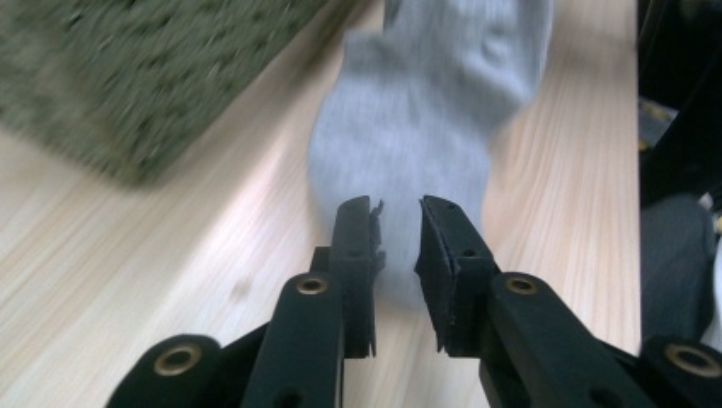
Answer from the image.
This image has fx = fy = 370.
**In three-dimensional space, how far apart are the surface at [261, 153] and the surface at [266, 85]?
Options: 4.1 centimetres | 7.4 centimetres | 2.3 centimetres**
4.1 centimetres

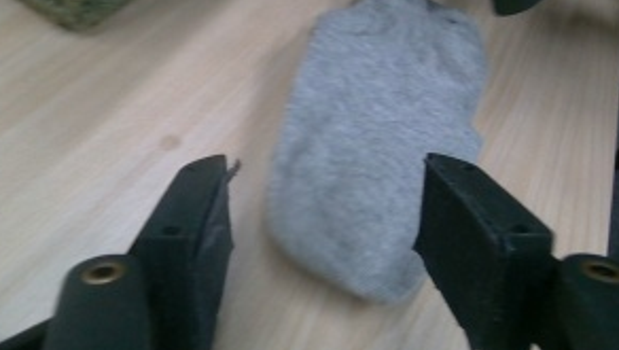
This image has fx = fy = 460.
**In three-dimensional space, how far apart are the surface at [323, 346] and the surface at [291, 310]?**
1.3 centimetres.

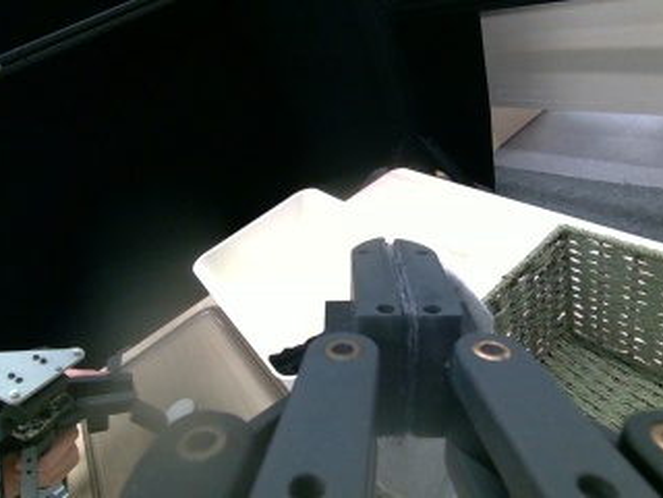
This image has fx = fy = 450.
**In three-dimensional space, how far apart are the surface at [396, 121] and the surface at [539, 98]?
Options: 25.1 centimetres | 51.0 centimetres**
51.0 centimetres

